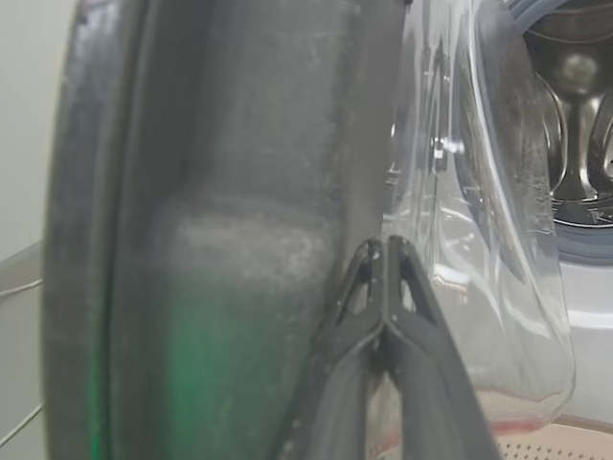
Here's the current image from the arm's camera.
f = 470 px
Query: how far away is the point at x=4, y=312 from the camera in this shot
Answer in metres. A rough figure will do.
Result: 1.04 m
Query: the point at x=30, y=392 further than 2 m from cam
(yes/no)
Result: no
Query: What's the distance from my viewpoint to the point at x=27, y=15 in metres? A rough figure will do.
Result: 0.92 m
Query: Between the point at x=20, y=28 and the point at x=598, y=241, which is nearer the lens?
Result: the point at x=598, y=241
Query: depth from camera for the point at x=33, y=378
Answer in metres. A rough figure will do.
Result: 0.87 m
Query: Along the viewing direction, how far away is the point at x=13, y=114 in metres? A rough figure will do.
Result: 0.97 m
